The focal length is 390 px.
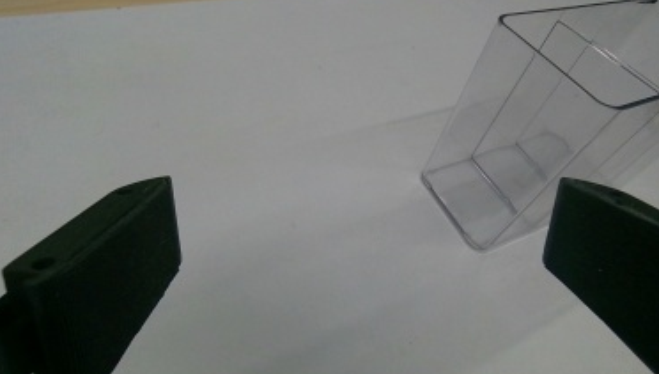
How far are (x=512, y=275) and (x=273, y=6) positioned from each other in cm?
28.2

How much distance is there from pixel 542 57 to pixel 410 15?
0.242 metres

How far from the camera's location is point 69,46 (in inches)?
10.33

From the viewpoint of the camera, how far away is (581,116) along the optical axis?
0.447 feet

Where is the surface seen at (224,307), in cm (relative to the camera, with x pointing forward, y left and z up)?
(17.1, 4.7, -5.3)

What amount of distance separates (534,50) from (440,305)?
0.119 meters

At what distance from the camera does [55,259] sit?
59 mm

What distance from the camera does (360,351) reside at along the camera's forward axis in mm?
167

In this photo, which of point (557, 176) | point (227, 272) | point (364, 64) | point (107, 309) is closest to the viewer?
point (107, 309)

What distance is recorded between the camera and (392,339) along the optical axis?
172mm

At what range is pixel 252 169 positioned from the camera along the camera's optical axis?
0.724ft

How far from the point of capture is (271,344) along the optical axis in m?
0.164

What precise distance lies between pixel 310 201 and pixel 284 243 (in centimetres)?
3.0

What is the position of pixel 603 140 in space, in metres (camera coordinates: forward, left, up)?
(0.144, -0.105, 0.018)

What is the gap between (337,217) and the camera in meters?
0.209

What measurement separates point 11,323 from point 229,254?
133 mm

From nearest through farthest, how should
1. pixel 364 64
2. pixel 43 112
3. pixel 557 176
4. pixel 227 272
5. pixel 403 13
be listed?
pixel 557 176
pixel 227 272
pixel 43 112
pixel 364 64
pixel 403 13

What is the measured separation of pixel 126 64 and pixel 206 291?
0.575 feet

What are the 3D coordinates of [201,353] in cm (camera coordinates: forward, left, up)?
(15.8, 5.3, -6.8)

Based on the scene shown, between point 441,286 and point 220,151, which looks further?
point 220,151

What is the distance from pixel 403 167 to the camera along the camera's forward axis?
0.238m

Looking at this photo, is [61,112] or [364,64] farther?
[364,64]

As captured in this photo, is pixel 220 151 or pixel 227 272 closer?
pixel 227 272
